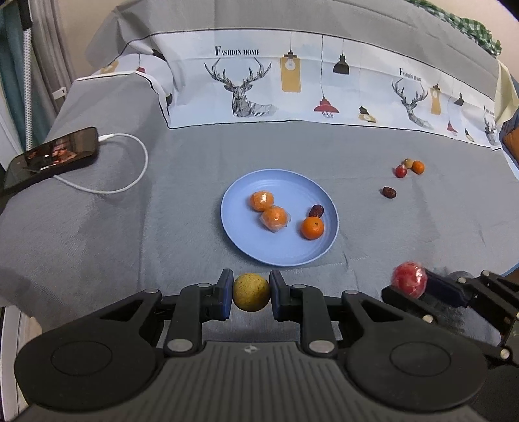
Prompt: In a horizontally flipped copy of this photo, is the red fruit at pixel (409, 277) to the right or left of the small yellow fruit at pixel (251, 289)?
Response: left

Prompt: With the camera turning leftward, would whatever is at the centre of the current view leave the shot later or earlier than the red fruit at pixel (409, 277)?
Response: later

